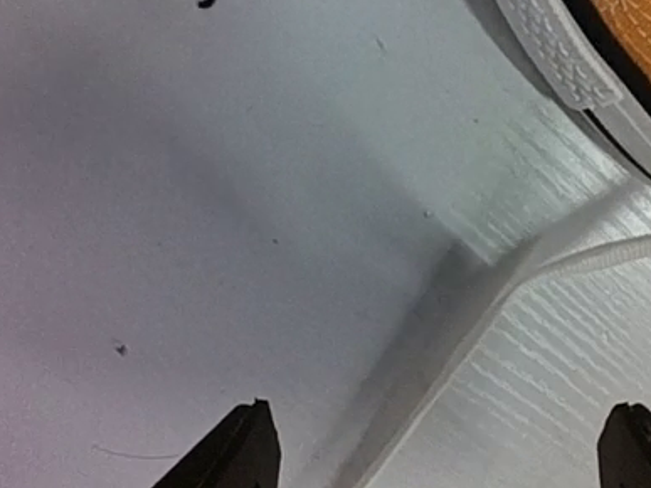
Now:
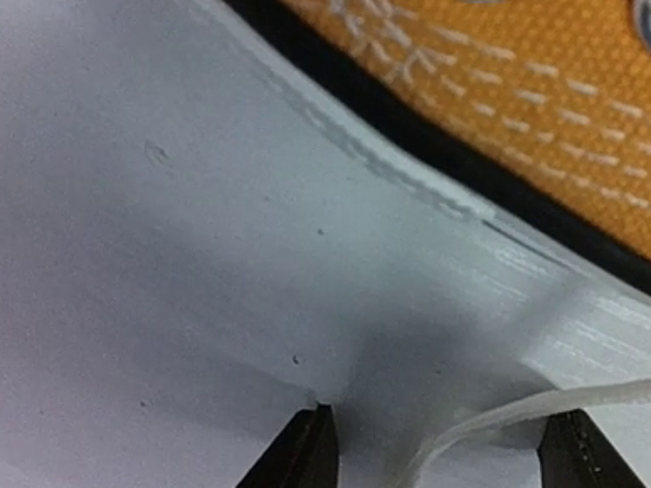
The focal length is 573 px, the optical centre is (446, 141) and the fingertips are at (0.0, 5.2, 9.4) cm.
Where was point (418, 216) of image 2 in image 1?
[543, 120]
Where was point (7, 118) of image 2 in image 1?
out of view
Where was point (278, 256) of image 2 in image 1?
[441, 132]
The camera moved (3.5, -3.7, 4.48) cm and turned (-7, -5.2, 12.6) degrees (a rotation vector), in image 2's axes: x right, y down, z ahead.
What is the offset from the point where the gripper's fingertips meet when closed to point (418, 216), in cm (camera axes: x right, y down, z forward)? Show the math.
In image 1: (543, 120)
Lens distortion: small
Without the rotation = (543, 120) rotated by (7, 5.2, -12.6) degrees = (584, 21)
Shift in y = 21 − 216 = -195 px
Pixels from centre = 21 − 141 = -120 px
Depth = (focal length × move down − pixels from centre × move ahead) / shift = (573 × (-3.7) − (-120) × 4.48) / (-195) = (-2120.1 − (-537.6)) / (-195) = -1582.5 / (-195) = 8.1 cm
Right of the camera = (x − centre x) × depth / focal length = (418 − 446) × 8.1 / 573 = -0.4 cm
Down from the camera = (y − centre y) × depth / focal length = (216 − 141) × 8.1 / 573 = 1.1 cm
Offset = (right, down, depth) − fingertips = (-0.4, 1.1, 8.1) − (0.0, 5.2, 9.4) = (-0.4, -4.1, -1.3) cm
Would closing now pinch that exact spot? no
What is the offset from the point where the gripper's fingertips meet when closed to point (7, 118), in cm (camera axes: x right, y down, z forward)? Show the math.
In image 1: out of view, so can't triangulate
Estimated depth ≈ 8.1 cm
Right of the camera ≈ -7.8 cm
Down from the camera ≈ -0.4 cm
Offset = (right, down, depth) − fingertips = (-7.8, -0.4, 8.1) − (0.0, 5.2, 9.4) = (-7.8, -5.6, -1.3) cm
Would closing now pinch that exact spot? no
